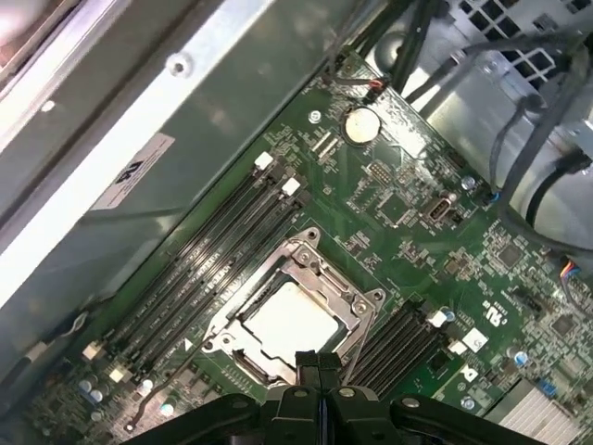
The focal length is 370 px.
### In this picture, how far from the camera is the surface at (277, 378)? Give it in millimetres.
226 millimetres

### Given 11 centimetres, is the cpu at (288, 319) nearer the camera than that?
No

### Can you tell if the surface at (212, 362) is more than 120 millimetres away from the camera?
Yes

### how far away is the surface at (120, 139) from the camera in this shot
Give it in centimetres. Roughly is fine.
7 centimetres

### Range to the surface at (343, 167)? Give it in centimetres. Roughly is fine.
22 centimetres

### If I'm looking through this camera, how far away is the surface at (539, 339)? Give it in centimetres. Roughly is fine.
24 centimetres

